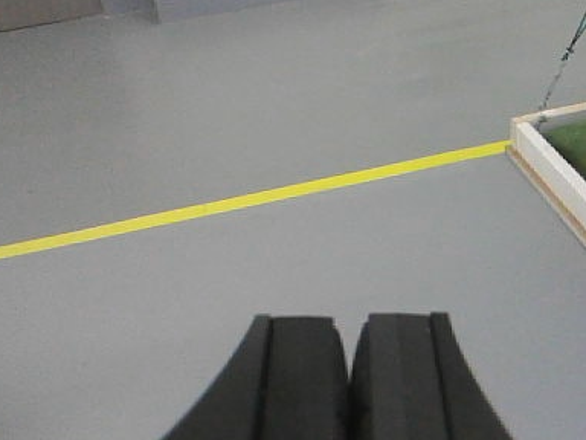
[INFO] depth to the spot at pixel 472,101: 206.6 centimeters
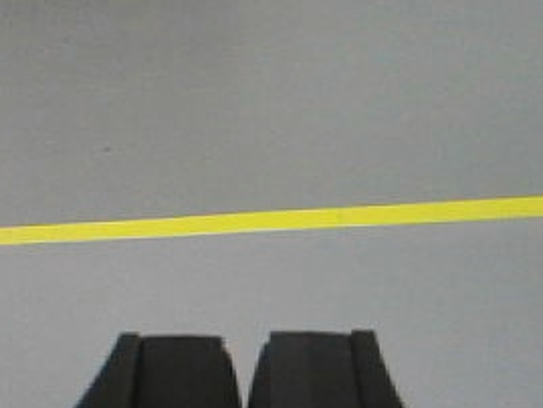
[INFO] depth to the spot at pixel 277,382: 12.8 centimeters
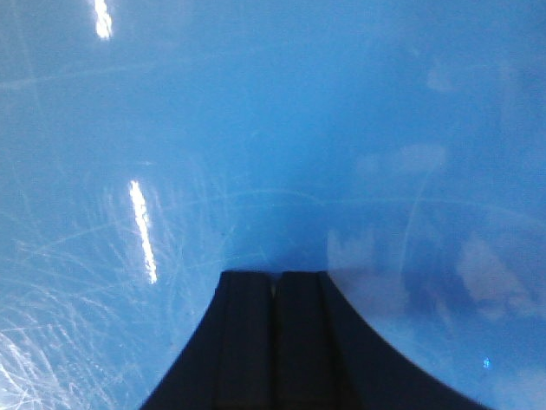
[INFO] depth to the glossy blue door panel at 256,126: 10.0 centimeters
